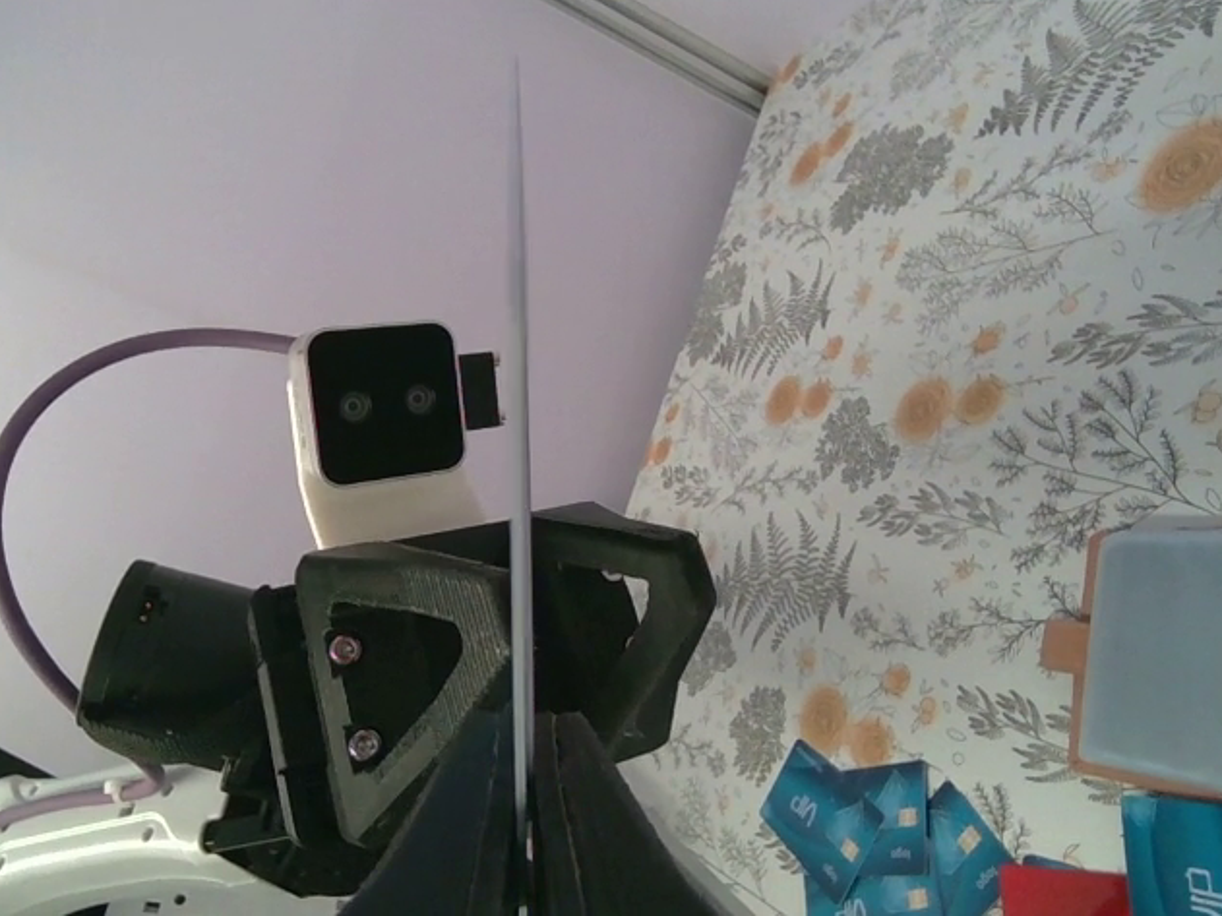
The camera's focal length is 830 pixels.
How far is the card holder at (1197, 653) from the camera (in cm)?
31.0
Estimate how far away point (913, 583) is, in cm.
46.3
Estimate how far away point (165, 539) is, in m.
0.727
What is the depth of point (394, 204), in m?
0.780
